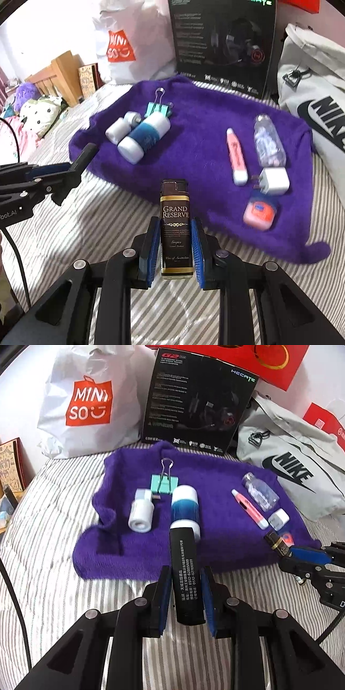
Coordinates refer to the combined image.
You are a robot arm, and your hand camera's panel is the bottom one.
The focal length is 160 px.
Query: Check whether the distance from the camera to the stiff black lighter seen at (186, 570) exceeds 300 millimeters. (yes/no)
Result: No
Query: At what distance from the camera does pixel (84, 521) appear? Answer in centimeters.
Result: 21 centimeters
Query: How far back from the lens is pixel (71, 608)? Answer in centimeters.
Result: 14 centimeters
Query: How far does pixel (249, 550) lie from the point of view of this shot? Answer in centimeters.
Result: 18 centimeters
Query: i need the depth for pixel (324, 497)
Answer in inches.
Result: 10 inches
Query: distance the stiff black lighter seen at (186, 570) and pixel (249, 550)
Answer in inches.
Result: 4 inches
